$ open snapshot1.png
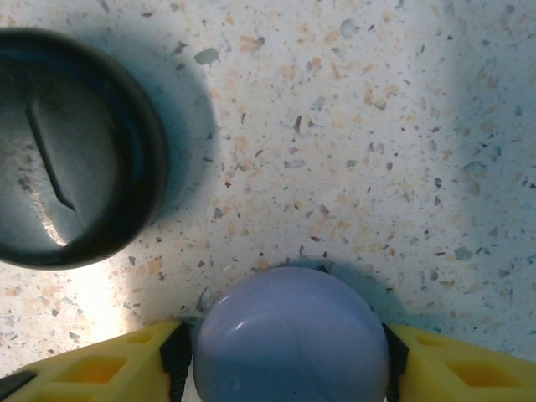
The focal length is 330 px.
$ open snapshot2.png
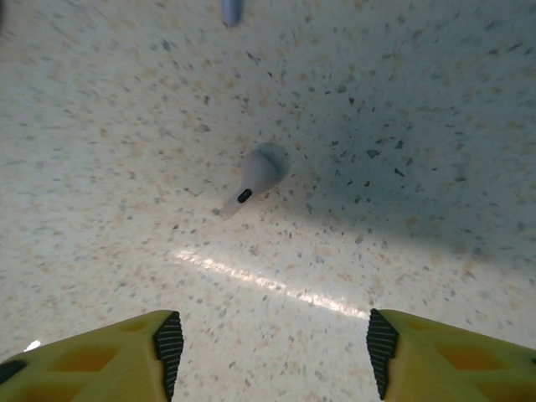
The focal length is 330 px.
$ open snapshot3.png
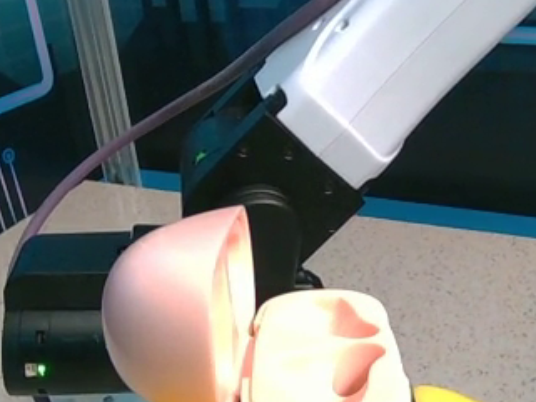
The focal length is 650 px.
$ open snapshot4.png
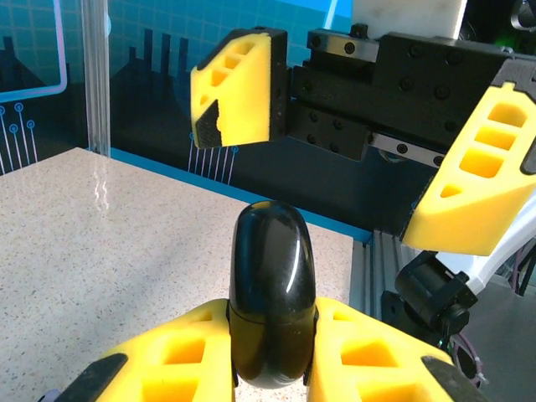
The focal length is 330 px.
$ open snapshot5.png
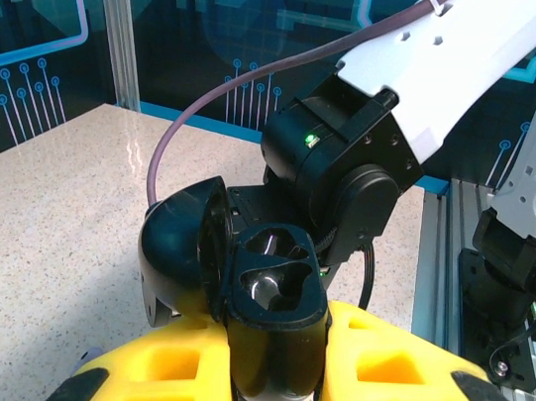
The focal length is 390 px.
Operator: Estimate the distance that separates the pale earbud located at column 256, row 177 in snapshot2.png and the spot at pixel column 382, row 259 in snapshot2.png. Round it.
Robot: 6 centimetres
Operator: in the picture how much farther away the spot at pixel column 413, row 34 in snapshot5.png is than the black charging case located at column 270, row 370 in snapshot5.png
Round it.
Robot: 12 centimetres
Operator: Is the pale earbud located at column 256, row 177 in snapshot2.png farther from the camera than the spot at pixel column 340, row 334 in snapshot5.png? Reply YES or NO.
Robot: YES
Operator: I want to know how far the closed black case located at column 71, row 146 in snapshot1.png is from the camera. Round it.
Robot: 6 centimetres
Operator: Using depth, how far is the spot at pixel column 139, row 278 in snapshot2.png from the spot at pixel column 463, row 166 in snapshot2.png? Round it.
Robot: 15 centimetres
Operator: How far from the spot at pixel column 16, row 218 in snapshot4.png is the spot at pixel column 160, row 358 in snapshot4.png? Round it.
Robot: 62 centimetres
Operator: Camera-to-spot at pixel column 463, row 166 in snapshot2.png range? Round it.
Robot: 12 centimetres
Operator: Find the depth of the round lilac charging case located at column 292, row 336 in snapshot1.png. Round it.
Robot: 7 centimetres
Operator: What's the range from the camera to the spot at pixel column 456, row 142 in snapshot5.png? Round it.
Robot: 68 centimetres
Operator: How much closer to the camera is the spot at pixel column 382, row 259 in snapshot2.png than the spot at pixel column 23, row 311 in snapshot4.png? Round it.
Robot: 27 centimetres
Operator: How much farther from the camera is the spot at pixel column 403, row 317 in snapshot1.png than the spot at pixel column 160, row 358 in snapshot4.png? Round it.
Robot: 3 centimetres
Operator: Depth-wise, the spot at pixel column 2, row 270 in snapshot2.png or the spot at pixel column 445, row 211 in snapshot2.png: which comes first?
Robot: The spot at pixel column 445, row 211 in snapshot2.png
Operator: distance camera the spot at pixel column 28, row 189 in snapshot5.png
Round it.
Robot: 59 centimetres
